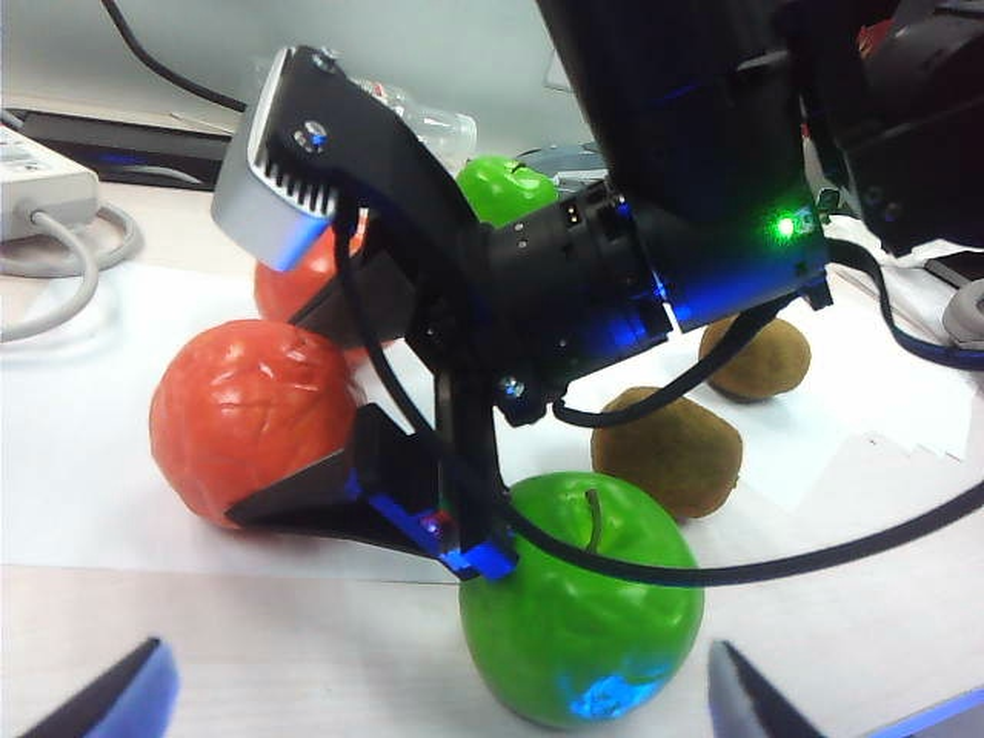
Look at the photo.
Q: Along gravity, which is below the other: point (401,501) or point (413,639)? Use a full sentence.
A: The one that's lower is point (413,639).
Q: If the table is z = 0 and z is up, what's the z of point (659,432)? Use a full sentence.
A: Point (659,432) is 48 mm above the table.
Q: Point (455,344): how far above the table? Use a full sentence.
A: Point (455,344) is 105 mm above the table.
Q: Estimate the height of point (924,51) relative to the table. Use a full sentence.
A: Point (924,51) is 219 mm above the table.
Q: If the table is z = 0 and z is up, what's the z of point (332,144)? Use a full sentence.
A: Measured up from the table, point (332,144) is at 160 mm.
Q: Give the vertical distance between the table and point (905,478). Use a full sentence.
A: Measured up from the table, point (905,478) is at 0 mm.
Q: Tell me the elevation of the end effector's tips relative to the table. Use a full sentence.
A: To bring its tips level with the table, the hand must descend 138 mm.
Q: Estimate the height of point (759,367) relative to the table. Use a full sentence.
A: Point (759,367) is 33 mm above the table.
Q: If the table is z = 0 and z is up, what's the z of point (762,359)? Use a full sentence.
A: Measured up from the table, point (762,359) is at 37 mm.
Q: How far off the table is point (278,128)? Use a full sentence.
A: Measured up from the table, point (278,128) is at 164 mm.
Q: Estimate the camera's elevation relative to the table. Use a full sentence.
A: The camera is 222 mm above the table.
